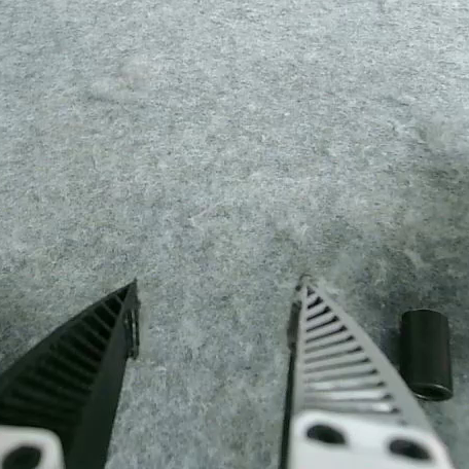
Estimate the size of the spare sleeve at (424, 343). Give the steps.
True span ≈ 3.5 cm
Edge pixels: (423, 309), (427, 399)
Apparent span = √((427 - 423)² + (399 - 309)²) = 90 px
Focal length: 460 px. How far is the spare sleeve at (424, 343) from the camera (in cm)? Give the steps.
Depth = focal length · true span / apparent span = 460 · 3.5 / 90 = 17.9 cm
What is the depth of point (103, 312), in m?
0.122
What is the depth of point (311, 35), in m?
0.334
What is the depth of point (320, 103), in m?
0.290
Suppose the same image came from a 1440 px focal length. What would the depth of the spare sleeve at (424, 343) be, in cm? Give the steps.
Depth = focal length · true span / apparent span = 1440 · 3.5 / 90 = 56.0 cm
